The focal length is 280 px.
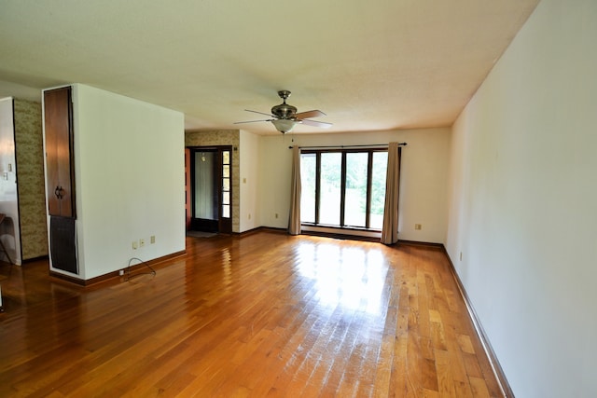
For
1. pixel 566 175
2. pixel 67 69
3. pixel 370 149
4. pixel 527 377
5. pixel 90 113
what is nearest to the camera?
pixel 566 175

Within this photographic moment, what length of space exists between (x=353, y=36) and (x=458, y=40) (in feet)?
2.56

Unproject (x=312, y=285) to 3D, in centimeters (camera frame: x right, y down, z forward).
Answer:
(19, 113, 361)

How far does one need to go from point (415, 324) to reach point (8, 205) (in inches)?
230

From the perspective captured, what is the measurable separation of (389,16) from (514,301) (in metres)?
1.99

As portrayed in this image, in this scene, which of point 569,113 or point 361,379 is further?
point 361,379

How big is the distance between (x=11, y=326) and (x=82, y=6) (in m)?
2.79

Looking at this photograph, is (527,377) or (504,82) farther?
(504,82)

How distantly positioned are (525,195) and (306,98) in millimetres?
2598

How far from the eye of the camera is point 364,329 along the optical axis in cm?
259

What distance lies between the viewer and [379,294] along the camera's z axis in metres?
3.38

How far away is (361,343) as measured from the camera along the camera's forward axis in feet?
7.77

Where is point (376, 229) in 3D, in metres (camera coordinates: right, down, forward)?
(1.73, 0.68, 6.14)

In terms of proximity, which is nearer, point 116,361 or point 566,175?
point 566,175

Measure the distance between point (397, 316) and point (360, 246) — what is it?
2827 mm

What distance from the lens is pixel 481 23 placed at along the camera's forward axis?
1.80 metres

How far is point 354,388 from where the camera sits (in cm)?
186

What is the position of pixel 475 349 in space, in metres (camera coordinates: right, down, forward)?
(1.47, 1.25, 2.29)

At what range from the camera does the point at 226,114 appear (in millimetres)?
4574

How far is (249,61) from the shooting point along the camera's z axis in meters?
2.44

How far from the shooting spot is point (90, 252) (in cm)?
343

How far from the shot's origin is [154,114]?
415 cm

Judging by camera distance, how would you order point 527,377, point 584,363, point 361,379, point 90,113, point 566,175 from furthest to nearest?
point 90,113, point 361,379, point 527,377, point 566,175, point 584,363
